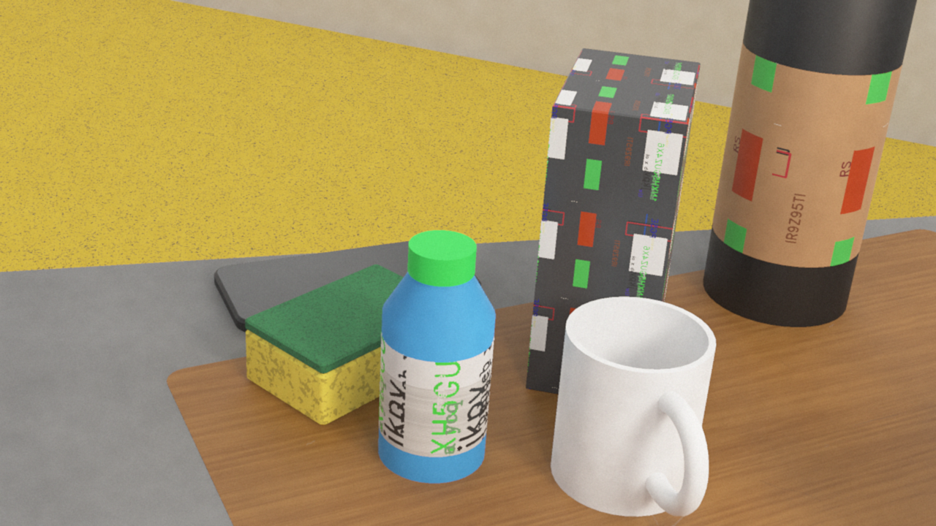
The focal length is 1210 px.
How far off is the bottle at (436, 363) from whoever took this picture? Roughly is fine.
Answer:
0.53 m
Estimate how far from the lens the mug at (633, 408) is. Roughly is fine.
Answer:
0.52 m
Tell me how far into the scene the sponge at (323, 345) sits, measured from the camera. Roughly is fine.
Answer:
0.59 m
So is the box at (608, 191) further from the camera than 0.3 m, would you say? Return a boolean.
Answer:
true
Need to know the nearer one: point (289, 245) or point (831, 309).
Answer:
point (831, 309)
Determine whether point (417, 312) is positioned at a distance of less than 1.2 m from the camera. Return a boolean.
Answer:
true
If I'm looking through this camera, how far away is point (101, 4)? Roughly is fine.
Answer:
4.55 m
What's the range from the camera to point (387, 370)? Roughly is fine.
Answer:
0.55 m
